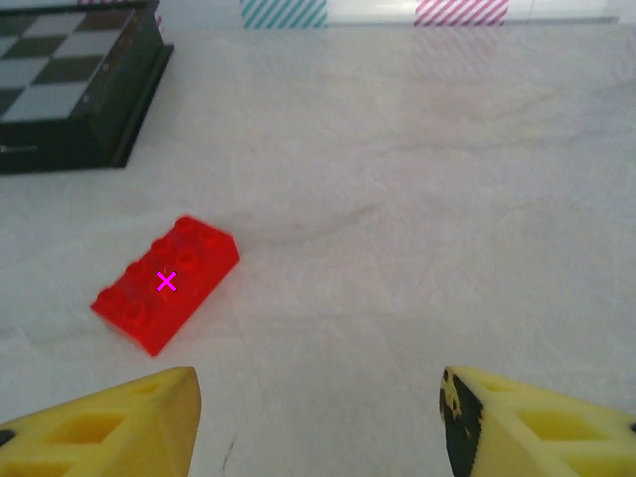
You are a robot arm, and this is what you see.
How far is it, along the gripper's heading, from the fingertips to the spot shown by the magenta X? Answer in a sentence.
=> Along where the gripper points, the separation between its tips and the spot shown by the magenta X is 7.7 centimetres.
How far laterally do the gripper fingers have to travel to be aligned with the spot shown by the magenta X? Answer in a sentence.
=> In the left-right direction, the spot shown by the magenta X is displaced from the claw by 6.6 centimetres left.
